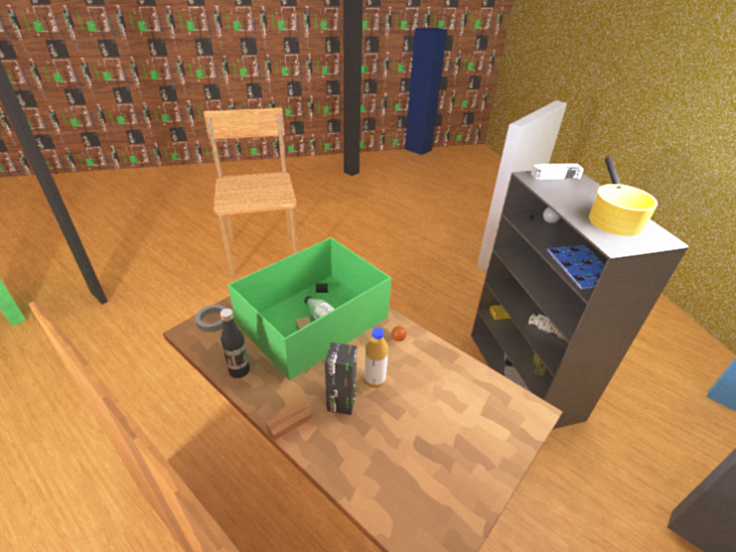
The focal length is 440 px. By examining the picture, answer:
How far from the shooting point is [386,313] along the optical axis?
145.8cm

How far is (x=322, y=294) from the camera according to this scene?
1.551m

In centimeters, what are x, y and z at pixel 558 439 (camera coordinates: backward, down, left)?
(-183.6, 68.4, -79.5)

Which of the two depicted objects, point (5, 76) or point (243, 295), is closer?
point (243, 295)

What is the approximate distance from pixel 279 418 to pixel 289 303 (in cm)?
46.7

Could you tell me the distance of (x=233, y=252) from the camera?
279.3 centimetres

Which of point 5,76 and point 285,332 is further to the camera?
point 5,76

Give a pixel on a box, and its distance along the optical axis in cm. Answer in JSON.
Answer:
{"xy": [341, 377], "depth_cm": 108.4}

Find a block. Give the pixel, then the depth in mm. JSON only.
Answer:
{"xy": [289, 420], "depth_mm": 1130}

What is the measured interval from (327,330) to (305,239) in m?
1.743

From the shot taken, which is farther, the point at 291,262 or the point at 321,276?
the point at 321,276

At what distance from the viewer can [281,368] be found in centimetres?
126.7

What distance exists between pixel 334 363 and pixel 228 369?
1.221ft

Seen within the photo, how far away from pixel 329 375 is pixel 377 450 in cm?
22.5

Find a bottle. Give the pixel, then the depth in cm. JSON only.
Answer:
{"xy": [375, 359], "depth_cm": 117.2}

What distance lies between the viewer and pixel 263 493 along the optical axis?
1.623 meters

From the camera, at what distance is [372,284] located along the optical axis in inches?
57.29

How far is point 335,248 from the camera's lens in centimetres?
154.0

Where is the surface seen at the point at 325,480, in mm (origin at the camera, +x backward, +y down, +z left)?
(-1037, 482, 102)

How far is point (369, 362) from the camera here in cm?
118.8
